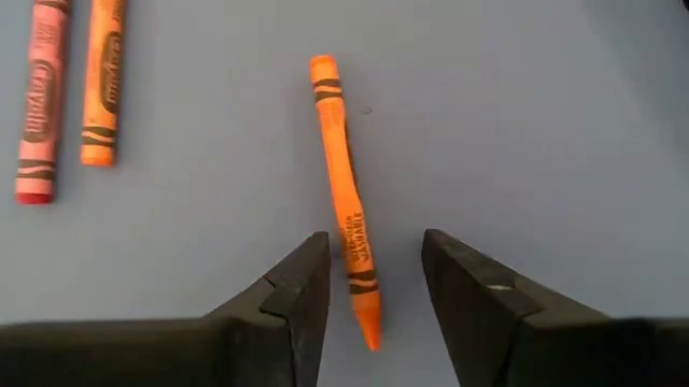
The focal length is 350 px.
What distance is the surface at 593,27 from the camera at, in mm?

112 millimeters.

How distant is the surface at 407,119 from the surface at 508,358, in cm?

7.6 centimeters.

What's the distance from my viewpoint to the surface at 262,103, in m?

0.120 meters.

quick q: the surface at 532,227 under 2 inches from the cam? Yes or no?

No.

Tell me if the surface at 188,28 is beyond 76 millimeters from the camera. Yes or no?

Yes.

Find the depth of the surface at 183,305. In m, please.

0.116 meters.

